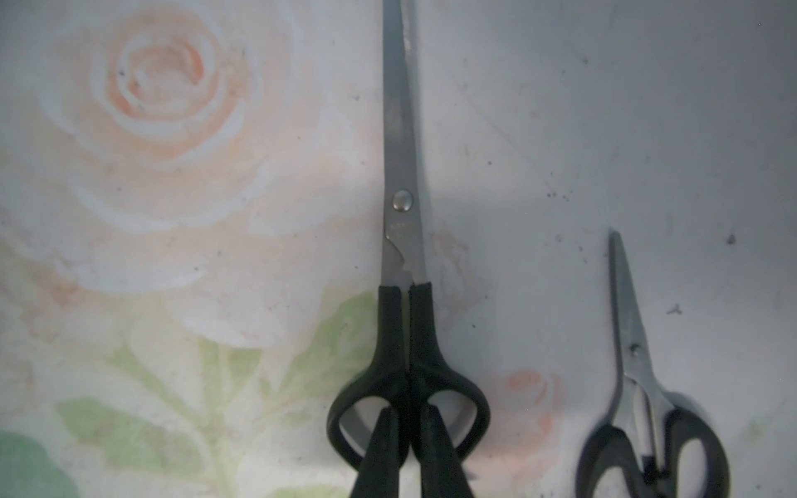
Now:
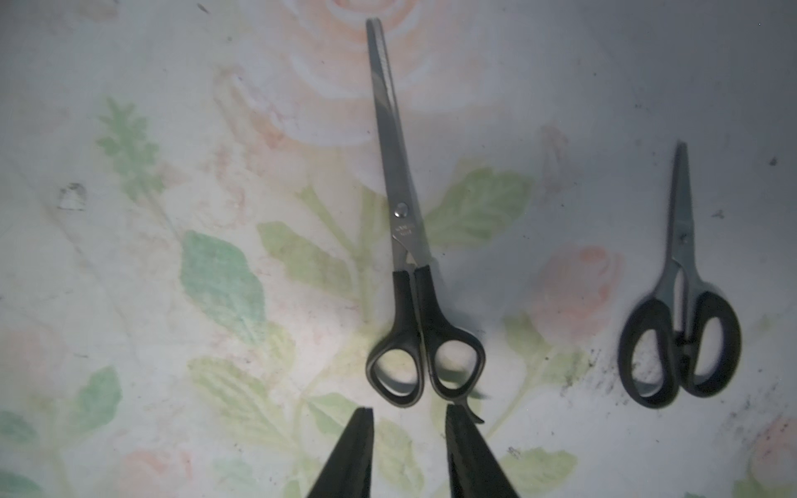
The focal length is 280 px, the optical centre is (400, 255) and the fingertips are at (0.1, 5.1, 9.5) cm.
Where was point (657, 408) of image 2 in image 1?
out of view
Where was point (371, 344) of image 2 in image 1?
out of view
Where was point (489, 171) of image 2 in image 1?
[368, 297]
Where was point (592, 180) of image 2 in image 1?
[507, 291]
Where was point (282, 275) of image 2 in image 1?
[102, 465]
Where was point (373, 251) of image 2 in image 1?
[226, 416]
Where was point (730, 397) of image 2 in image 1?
out of view
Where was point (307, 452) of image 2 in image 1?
out of view
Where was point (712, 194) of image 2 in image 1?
[659, 287]
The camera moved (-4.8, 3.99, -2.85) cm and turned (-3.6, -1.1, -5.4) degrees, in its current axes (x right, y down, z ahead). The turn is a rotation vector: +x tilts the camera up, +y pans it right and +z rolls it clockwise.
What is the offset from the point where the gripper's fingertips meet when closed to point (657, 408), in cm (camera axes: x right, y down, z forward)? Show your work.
Same point in image 1: out of view, so can't triangulate
Estimated depth ≈ 14.0 cm
Right of the camera ≈ 12.9 cm
Down from the camera ≈ 7.1 cm
Offset = (right, down, depth) − fingertips = (12.9, 7.1, 14.0) − (0.1, 5.1, 9.5) = (12.8, 2.0, 4.5) cm
If I closed now, would that point be between the fingertips? no
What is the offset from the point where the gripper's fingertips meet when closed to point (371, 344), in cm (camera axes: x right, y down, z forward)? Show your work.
Same point in image 1: out of view, so can't triangulate
Estimated depth ≈ 13.3 cm
Right of the camera ≈ -1.4 cm
Down from the camera ≈ 3.9 cm
Offset = (right, down, depth) − fingertips = (-1.4, 3.9, 13.3) − (0.1, 5.1, 9.5) = (-1.5, -1.2, 3.8) cm
If I closed now, would that point be between the fingertips? no
